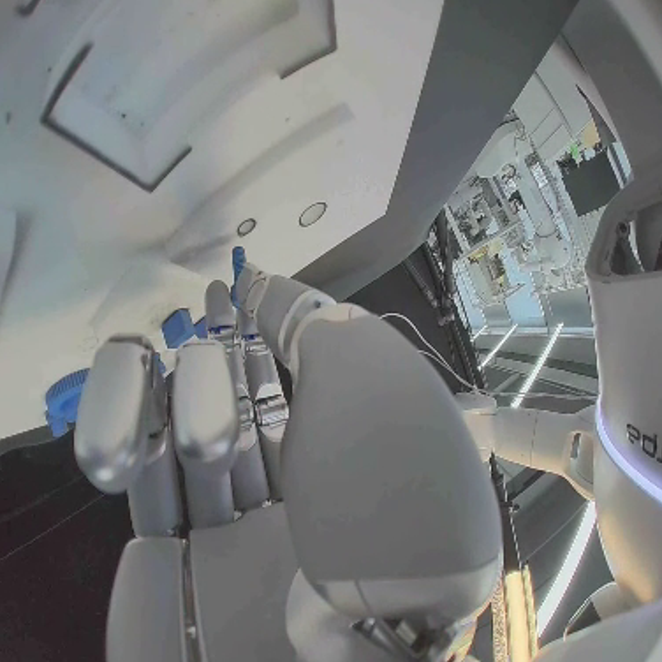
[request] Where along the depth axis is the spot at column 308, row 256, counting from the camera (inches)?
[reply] 9.6 in
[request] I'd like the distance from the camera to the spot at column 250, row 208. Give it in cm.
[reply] 11.9 cm
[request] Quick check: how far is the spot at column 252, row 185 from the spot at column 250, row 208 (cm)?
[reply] 1.5 cm
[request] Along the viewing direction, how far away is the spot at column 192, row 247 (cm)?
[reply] 11.5 cm
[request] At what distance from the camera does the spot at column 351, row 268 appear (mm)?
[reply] 415 mm
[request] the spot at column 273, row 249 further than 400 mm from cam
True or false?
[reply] false
